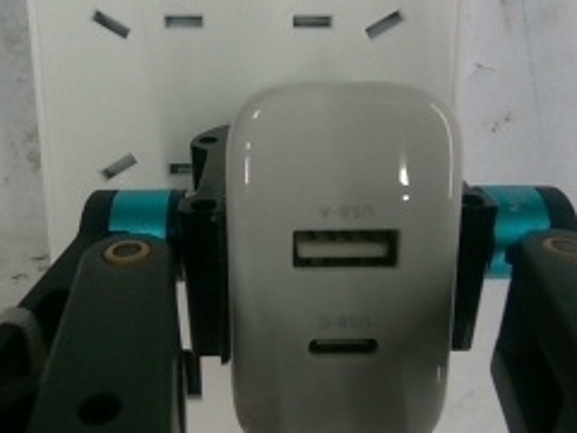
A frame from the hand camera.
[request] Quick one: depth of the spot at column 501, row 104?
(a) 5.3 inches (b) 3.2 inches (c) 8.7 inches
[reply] (a) 5.3 inches
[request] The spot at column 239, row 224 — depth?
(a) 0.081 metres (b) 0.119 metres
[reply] (a) 0.081 metres
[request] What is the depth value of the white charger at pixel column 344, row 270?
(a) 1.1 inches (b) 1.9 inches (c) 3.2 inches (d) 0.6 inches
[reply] (c) 3.2 inches
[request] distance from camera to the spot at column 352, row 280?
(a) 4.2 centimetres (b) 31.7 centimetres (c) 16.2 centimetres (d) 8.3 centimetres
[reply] (d) 8.3 centimetres
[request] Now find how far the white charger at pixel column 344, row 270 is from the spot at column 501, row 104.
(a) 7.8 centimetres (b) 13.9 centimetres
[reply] (a) 7.8 centimetres
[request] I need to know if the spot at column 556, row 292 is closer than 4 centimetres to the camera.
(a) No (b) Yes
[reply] (a) No
